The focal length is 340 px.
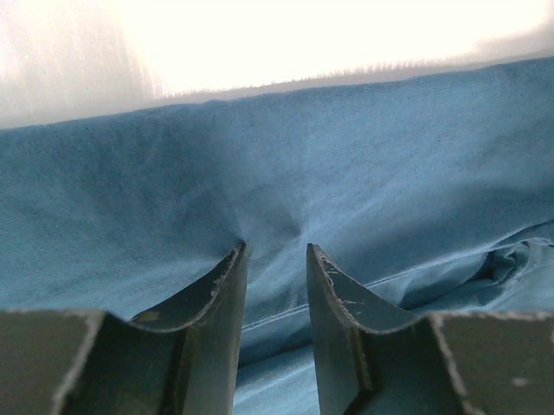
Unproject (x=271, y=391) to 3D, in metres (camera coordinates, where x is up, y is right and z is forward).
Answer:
(-0.104, -0.005, 0.192)

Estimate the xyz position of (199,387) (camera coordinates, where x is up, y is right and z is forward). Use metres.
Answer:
(-0.035, -0.016, 0.066)

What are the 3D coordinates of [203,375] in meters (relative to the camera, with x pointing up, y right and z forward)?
(-0.032, -0.015, 0.065)

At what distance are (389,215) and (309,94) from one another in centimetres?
8.0

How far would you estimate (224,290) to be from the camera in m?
0.092

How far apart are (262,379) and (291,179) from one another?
108mm

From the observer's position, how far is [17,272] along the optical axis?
11.5 centimetres

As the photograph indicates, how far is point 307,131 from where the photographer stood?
0.444 ft

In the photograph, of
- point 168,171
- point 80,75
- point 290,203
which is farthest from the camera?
point 290,203

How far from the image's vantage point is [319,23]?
12.0 cm

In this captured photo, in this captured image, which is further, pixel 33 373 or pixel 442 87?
pixel 442 87

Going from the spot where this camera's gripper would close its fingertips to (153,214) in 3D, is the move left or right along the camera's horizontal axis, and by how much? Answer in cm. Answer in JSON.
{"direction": "left", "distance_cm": 4.5}

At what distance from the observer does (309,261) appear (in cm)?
13.0

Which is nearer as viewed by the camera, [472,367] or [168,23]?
[472,367]

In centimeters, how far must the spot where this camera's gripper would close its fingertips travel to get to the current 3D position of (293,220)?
1.5

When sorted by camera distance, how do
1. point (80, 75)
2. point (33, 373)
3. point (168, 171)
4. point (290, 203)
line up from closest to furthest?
point (33, 373)
point (80, 75)
point (168, 171)
point (290, 203)

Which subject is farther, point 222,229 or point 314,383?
point 314,383

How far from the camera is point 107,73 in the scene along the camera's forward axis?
103 mm

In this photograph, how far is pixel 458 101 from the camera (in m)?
0.157

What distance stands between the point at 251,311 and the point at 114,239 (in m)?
0.072

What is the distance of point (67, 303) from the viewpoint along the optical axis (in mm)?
127

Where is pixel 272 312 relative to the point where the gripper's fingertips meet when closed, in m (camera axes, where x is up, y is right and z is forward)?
(-0.033, -0.002, 0.019)

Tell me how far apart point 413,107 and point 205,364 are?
135mm

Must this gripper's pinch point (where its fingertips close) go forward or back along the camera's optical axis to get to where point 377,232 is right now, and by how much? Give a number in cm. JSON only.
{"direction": "forward", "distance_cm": 2.7}

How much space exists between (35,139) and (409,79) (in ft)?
0.462

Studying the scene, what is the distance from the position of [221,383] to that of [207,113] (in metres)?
0.085

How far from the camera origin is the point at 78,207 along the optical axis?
0.114 meters
